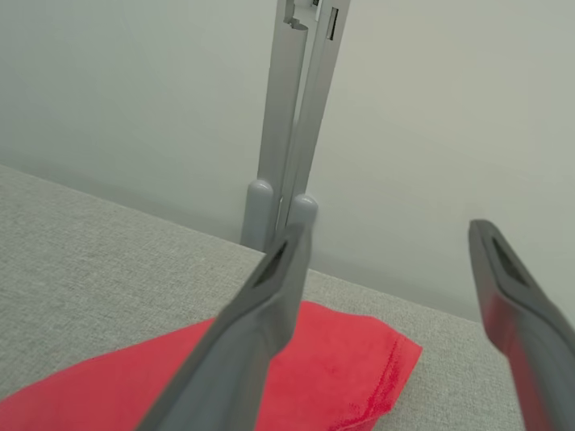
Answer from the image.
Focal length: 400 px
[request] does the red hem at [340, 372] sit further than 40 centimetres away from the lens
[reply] no
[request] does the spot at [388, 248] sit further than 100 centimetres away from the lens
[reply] no
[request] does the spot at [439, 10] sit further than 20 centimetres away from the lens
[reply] yes
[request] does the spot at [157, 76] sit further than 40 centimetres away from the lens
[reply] yes
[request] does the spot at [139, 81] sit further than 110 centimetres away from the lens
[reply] no
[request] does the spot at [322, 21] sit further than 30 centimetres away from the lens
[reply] yes
